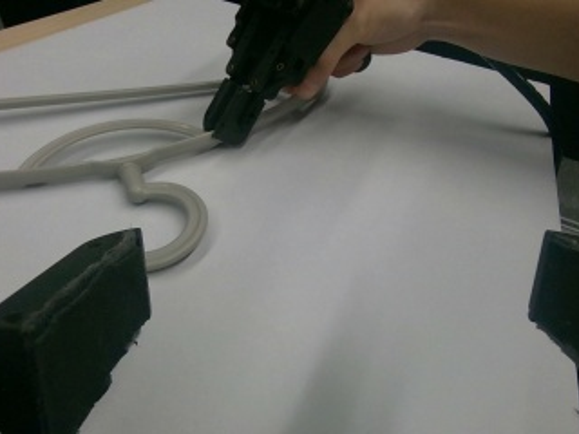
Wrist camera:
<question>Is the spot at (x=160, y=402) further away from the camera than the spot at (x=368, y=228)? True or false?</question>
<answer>false</answer>
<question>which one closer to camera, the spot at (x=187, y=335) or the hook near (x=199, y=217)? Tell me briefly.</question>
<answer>The spot at (x=187, y=335) is closest.</answer>
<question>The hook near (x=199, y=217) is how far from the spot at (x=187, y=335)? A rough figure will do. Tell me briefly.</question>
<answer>74 millimeters or so.</answer>
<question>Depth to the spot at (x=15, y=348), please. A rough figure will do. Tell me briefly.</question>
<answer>Close to 55 millimeters.</answer>
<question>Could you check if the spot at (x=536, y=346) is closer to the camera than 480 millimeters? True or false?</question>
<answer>true</answer>
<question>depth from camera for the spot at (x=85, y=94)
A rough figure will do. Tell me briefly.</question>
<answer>327 millimeters from the camera.</answer>
